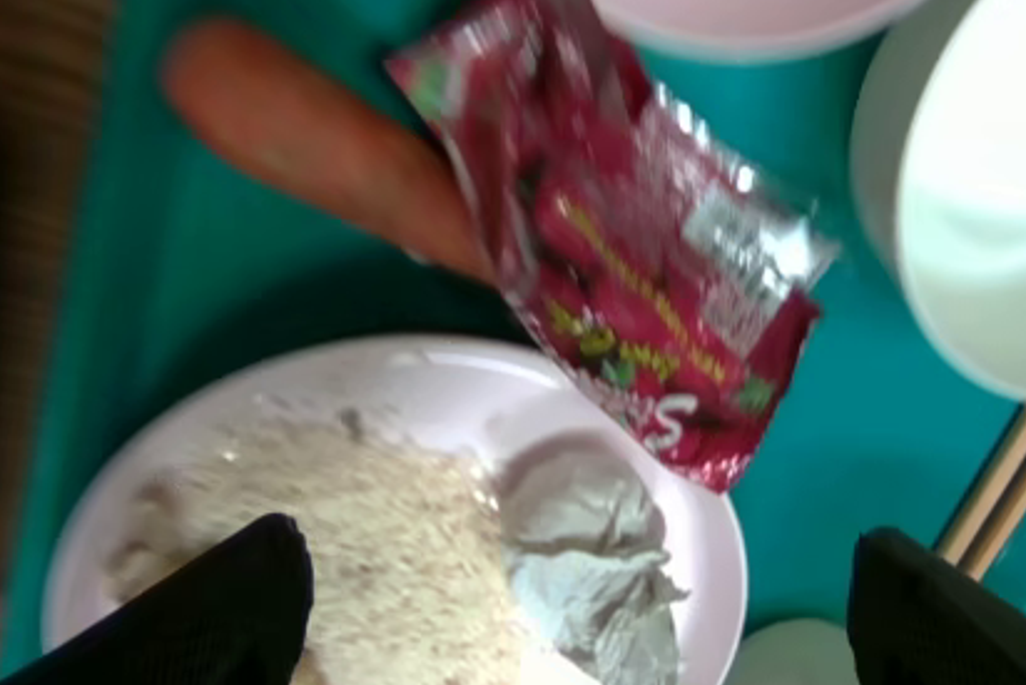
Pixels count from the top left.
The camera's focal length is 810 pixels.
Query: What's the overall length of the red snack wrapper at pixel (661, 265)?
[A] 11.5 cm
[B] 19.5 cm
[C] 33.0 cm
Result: [A]
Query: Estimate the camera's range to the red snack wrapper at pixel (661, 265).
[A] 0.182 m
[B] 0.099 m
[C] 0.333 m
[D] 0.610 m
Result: [A]
